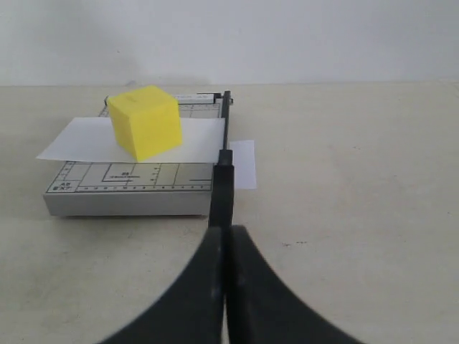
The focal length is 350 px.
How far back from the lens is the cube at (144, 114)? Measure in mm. 378 millimetres
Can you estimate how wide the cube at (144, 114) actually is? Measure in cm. 8.3 centimetres
